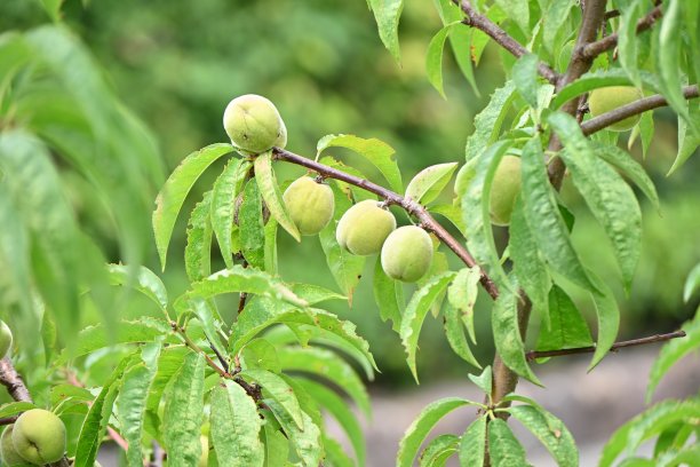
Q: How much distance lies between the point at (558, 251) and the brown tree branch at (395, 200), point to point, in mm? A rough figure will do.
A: Somewhere around 250 millimetres.
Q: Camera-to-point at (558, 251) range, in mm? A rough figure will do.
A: The point at (558, 251) sits about 970 millimetres away.
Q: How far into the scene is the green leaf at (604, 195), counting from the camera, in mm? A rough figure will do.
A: The depth is 975 millimetres.
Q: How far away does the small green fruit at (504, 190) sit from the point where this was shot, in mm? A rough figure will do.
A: About 1068 millimetres.
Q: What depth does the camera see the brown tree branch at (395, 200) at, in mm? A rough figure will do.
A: Roughly 1195 millimetres from the viewpoint.
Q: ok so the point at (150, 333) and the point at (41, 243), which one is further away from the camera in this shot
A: Probably the point at (150, 333).
